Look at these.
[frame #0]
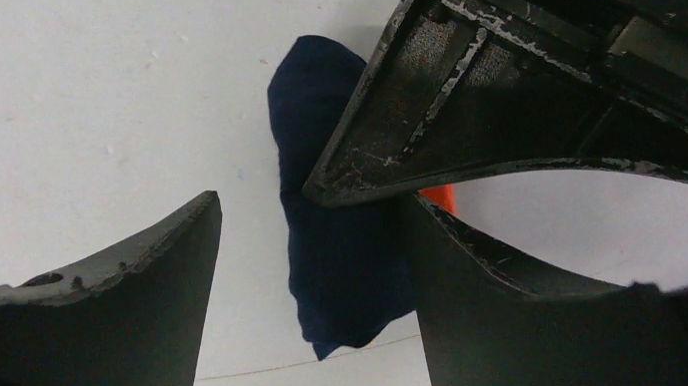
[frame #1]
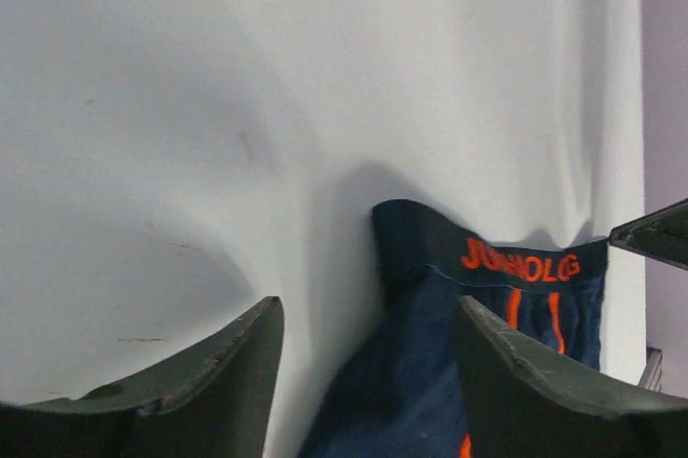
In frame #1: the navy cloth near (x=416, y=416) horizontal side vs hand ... right
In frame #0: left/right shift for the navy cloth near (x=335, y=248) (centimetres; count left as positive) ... -0.9
